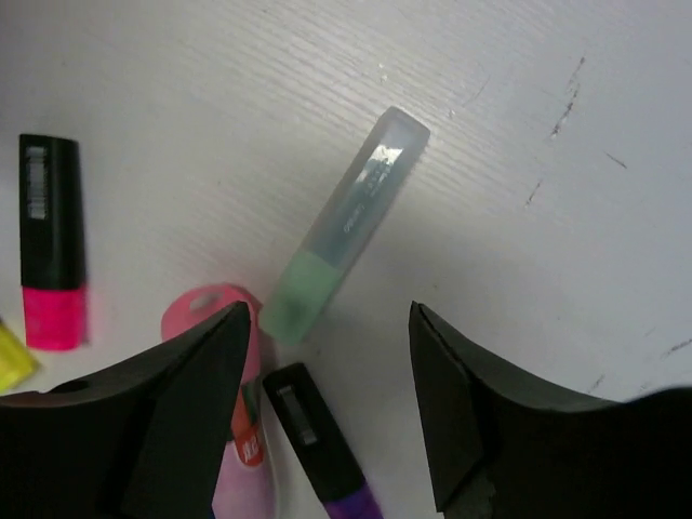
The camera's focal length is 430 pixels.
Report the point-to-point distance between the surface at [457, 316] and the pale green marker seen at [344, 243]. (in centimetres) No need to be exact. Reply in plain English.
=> Measured point to point, the surface at [457, 316] and the pale green marker seen at [344, 243] are 7 centimeters apart.
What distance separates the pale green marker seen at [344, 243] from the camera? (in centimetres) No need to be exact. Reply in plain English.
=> From where the picture was taken, the pale green marker seen at [344, 243] is about 19 centimeters away.
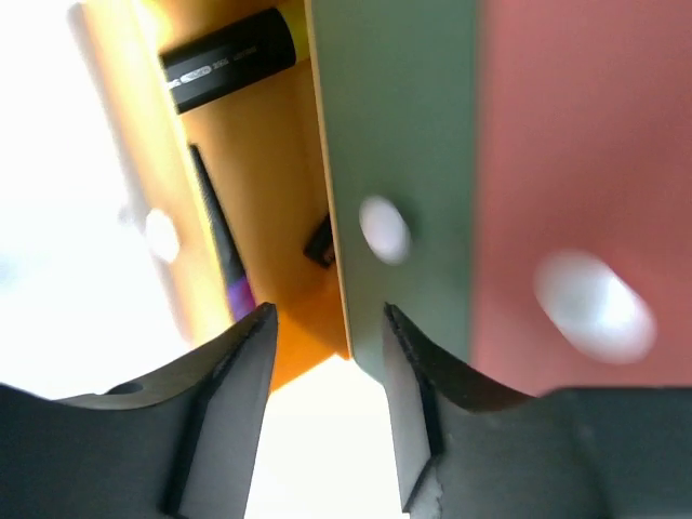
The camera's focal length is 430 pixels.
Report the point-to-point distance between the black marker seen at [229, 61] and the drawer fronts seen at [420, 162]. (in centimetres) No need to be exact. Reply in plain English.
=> Measured point to point, the black marker seen at [229, 61] and the drawer fronts seen at [420, 162] are 12 centimeters apart.
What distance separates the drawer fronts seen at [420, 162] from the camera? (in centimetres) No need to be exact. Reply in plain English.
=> From where the picture was taken, the drawer fronts seen at [420, 162] is about 14 centimeters away.
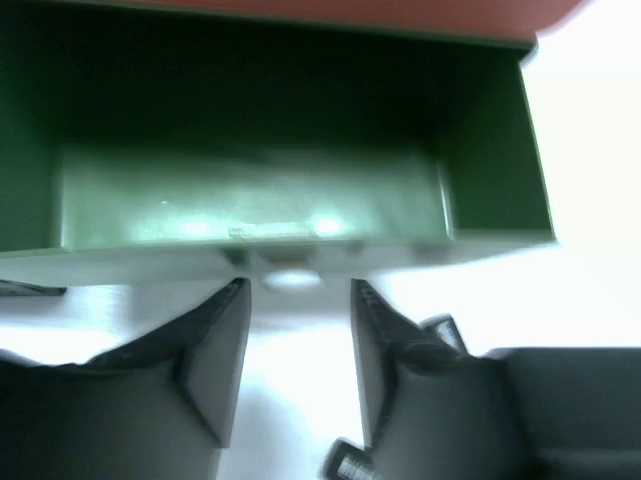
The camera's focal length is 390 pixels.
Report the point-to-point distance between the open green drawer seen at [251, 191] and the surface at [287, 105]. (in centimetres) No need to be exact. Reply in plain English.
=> Measured point to point, the open green drawer seen at [251, 191] and the surface at [287, 105] are 5 centimeters apart.
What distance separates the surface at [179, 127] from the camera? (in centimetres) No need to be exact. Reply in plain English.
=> From where the picture was taken, the surface at [179, 127] is about 19 centimeters away.
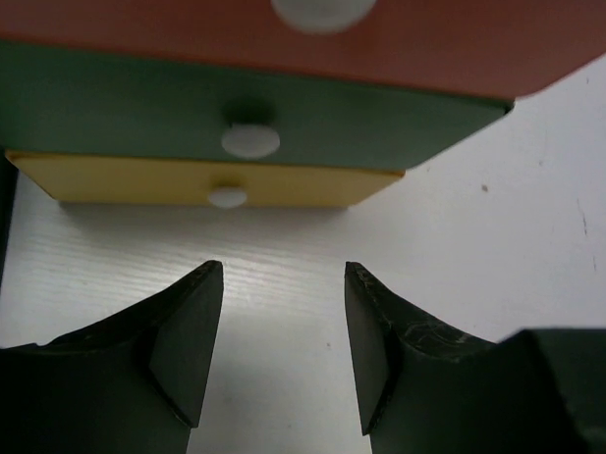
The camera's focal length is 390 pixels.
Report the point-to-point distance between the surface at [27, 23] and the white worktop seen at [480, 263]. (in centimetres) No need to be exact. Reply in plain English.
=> Measured point to point, the surface at [27, 23] and the white worktop seen at [480, 263] are 30 centimeters apart.
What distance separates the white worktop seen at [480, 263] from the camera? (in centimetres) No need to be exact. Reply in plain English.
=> From where the picture was taken, the white worktop seen at [480, 263] is about 30 centimeters away.
